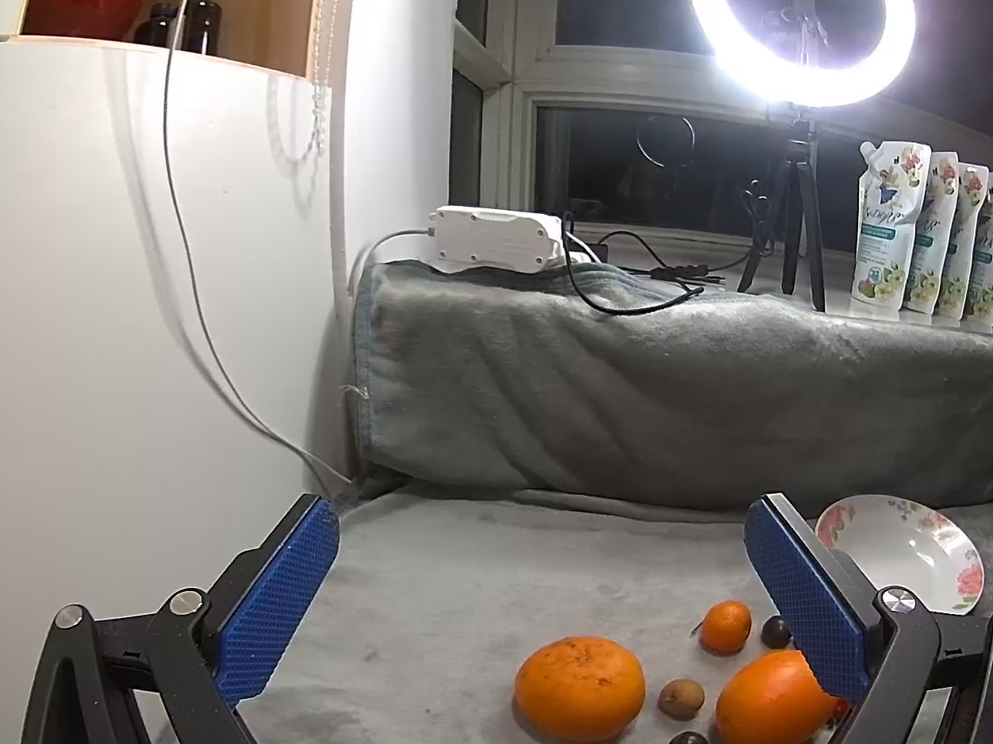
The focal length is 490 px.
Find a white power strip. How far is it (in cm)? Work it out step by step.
Position in the image: (523, 242)
Opposite edges: (495, 267), (498, 210)
Apparent size = sqrt((498 - 495)^2 + (267 - 210)^2) = 57 px
Physical size: about 5.2 cm
Depth = focal length * physical size / apparent size = 490 * 5.2 / 57 = 44.7 cm
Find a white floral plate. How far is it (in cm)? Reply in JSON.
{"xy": [902, 543], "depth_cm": 34.7}
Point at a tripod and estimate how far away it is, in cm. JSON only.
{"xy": [796, 181], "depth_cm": 45.0}
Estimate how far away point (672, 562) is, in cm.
37.3
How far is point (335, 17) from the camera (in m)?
0.34
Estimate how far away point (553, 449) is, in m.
0.43
